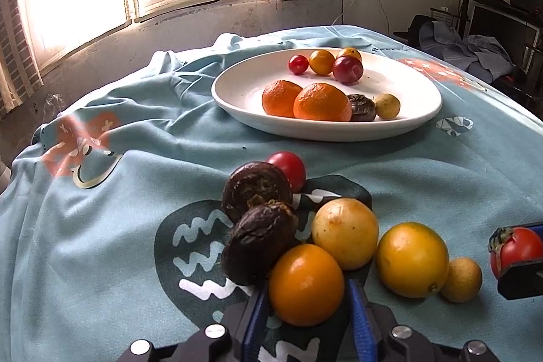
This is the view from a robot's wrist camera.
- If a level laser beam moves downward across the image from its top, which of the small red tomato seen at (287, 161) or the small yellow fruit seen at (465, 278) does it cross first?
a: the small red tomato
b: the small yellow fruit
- a: the small red tomato
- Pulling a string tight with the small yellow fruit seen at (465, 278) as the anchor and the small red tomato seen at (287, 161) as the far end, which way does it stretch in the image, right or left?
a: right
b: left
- b: left
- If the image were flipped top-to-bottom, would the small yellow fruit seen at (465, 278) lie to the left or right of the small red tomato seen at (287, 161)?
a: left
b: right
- b: right
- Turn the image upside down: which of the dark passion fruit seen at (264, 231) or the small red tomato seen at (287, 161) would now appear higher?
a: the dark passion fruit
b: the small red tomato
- a: the dark passion fruit
